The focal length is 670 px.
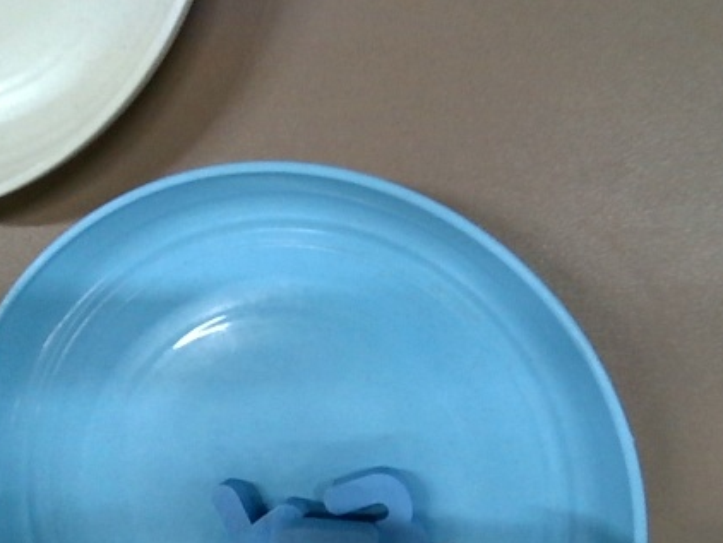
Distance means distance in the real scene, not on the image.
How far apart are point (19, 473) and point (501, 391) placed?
14.6cm

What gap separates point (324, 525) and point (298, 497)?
0.01 meters

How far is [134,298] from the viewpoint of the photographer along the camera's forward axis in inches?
7.52

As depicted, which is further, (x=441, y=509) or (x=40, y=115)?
(x=40, y=115)

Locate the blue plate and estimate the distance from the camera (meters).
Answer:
(304,310), 0.189 meters

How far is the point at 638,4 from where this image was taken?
0.19m

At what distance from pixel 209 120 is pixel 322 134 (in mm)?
36

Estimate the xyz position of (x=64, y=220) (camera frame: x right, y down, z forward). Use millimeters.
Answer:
(-96, -16, 212)

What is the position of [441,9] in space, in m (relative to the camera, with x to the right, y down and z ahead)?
(0.022, -0.074, 0.195)

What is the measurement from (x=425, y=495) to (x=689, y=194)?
0.11 metres

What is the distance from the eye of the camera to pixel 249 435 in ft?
0.63

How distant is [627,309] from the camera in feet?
0.61

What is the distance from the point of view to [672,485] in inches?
7.24

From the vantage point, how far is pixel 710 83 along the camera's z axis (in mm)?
184

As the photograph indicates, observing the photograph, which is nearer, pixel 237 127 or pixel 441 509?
pixel 441 509

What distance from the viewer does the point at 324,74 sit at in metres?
0.20

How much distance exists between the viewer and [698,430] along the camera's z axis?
0.601 feet
